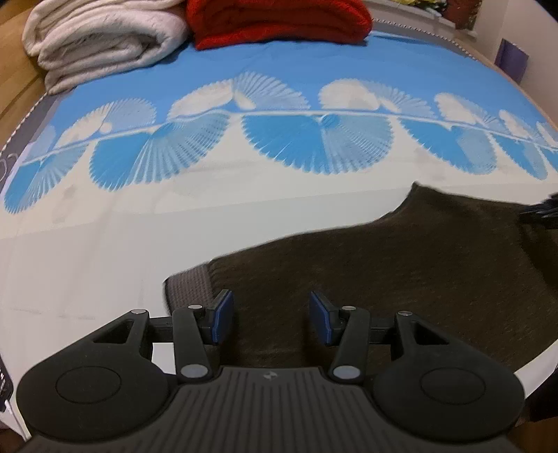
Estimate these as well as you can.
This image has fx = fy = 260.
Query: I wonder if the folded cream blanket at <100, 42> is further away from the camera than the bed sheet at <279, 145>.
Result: Yes
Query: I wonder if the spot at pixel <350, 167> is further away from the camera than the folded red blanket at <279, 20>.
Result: No
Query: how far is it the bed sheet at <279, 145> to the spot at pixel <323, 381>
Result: Around 356 millimetres
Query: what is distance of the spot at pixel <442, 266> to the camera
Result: Around 233 millimetres
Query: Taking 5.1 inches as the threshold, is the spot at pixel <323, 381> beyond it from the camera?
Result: No
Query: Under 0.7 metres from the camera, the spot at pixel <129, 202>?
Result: Yes
